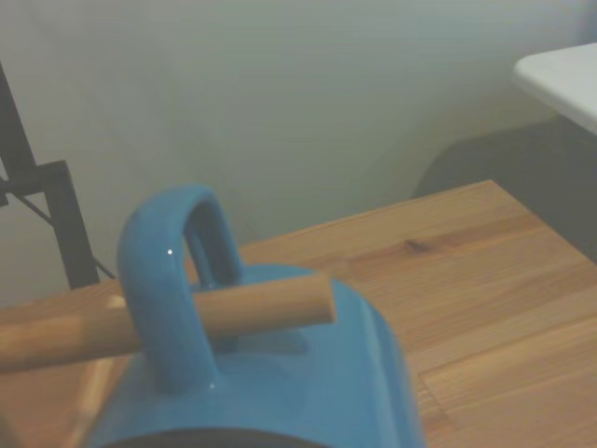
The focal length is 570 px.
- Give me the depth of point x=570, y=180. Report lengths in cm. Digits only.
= 102.7
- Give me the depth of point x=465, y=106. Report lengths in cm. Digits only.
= 85.8
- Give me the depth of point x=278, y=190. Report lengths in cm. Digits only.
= 83.7
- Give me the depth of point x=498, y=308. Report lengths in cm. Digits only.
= 42.2
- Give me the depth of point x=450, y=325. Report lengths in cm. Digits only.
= 41.2
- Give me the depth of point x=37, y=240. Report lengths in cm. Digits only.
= 75.6
